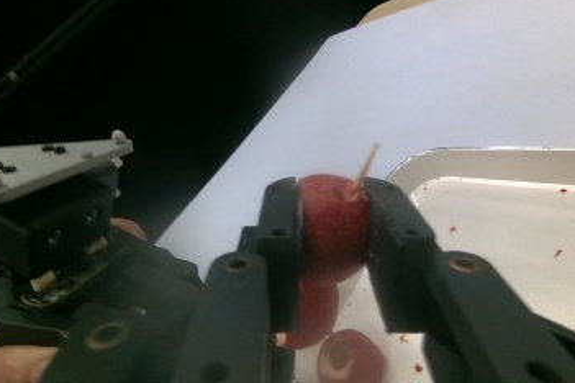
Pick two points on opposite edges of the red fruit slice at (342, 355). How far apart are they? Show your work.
True span ≈ 2.9 cm
Opposite edges: (318, 355), (382, 355)
Span in the image = 382 - 318 = 64 px
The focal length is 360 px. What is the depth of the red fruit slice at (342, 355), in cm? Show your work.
Distance = focal length · true span / span in the image = 360 · 2.9 / 64 = 16.3 cm
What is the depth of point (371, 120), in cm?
31.9
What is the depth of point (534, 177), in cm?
17.3
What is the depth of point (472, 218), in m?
0.184
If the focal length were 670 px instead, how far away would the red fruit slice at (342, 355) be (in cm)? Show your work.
Distance = focal length · true span / span in the image = 670 · 2.9 / 64 = 30.4 cm
